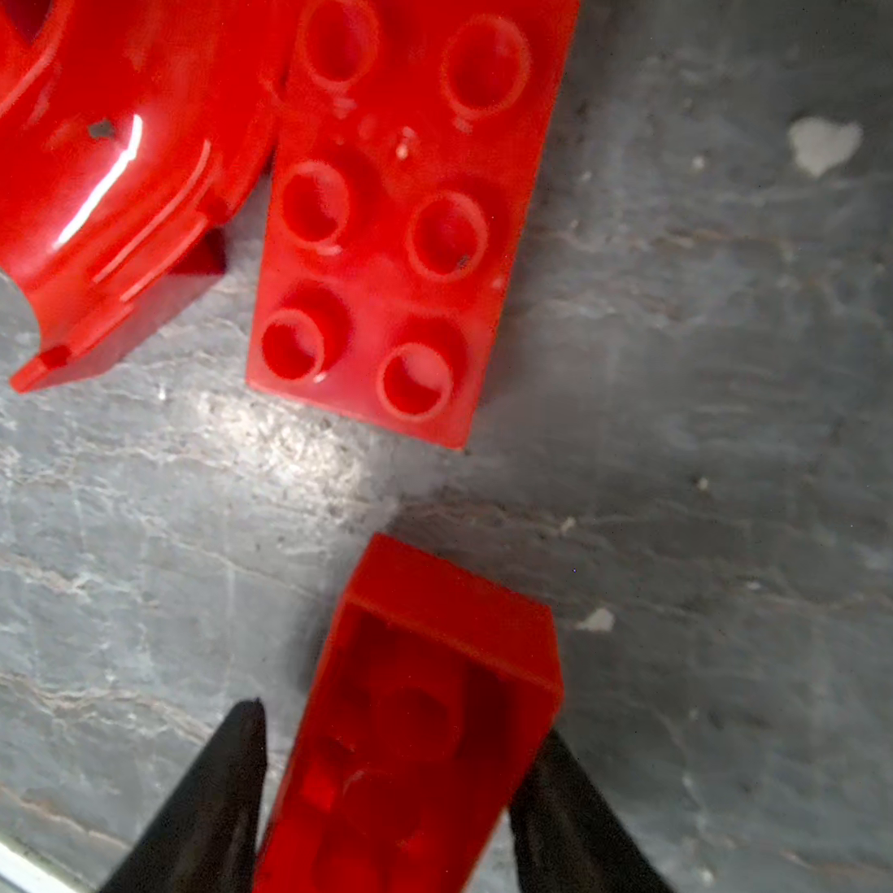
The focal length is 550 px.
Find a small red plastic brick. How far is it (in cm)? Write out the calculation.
Location: (434, 28)
Edges: (281, 128), (532, 190)
Size in the image = √((532 − 281)² + (190 − 128)²) = 259 px
Real size ≈ 3.1 cm
Distance = focal length × real size / size in the image = 550 × 3.1 / 259 = 6.6 cm
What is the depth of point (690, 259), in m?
0.077
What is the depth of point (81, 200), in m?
0.084
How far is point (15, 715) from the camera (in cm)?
12.7
